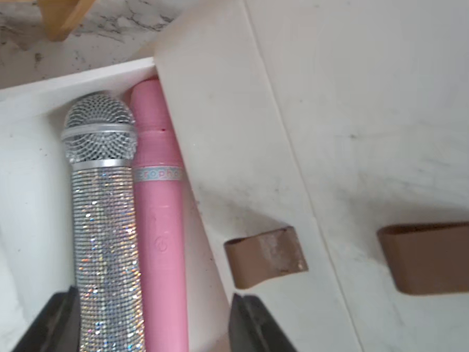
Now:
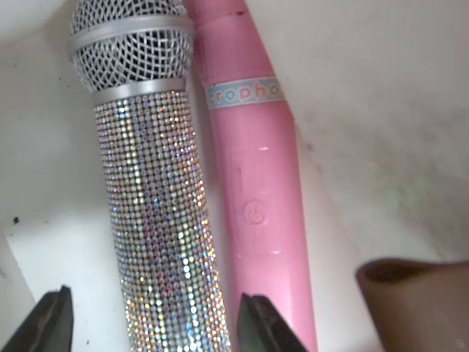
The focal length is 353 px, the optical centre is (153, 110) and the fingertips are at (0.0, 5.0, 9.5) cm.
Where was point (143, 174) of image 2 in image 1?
[104, 214]
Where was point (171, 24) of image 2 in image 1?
[130, 130]
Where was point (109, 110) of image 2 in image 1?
[88, 173]
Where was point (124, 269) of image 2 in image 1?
[85, 268]
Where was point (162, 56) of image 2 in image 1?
[126, 147]
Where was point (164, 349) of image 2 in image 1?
[103, 319]
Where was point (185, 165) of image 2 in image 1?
[127, 211]
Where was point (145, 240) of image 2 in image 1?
[101, 253]
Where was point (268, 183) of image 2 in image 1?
[169, 227]
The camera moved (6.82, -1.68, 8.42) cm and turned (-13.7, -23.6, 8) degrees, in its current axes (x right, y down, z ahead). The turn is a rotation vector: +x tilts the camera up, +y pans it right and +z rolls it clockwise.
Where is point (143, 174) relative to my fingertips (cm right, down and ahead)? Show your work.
Same point in image 1: (104, 214)
Lens distortion: small
Corrected for the turn = (104, 214) rotated by (13.7, 23.6, -8) degrees = (261, 123)
Parallax in x = 261 - 143 = 118 px
Pixels from centre = 261 - 153 = 108 px
Depth = (focal length * move right - pixels from centre * move ahead) / parallax = (353 * 6.82 - 108 * 8.42) / 118 = (2407.46 - 909.36) / 118 = 1498.1 / 118 = 12.7 cm
Right of the camera = (x - centre x) * depth / focal length = (143 - 153) * 12.7 / 353 = -0.4 cm
Down from the camera = (y - centre y) * depth / focal length = (174 - 110) * 12.7 / 353 = 2.3 cm
From the fingertips = (right, down, depth) - fingertips = (-0.4, 2.3, 12.7) - (0.0, 5.0, 9.5) = (-0.4, -2.7, 3.2) cm
If I closed now, would that point be between the fingertips? no
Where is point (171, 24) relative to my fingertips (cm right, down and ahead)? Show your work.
Same point in image 1: (130, 130)
Lens distortion: small
Corrected for the turn = (130, 130) rotated by (13.7, 23.6, -8) degrees = (279, 35)
Parallax in x = 279 - 171 = 108 px
Pixels from centre = 279 - 153 = 126 px
Depth = (focal length * move right - pixels from centre * move ahead) / parallax = (353 * 6.82 - 126 * 8.42) / 108 = (2407.46 - 1060.92) / 108 = 1346.54 / 108 = 12.5 cm
Right of the camera ~ 0.6 cm
Down from the camera ~ -2.8 cm
From the fingertips = (right, down, depth) - fingertips = (0.6, -2.8, 12.5) - (0.0, 5.0, 9.5) = (0.6, -7.8, 3.0) cm
If I closed now, would that point be between the fingertips? no
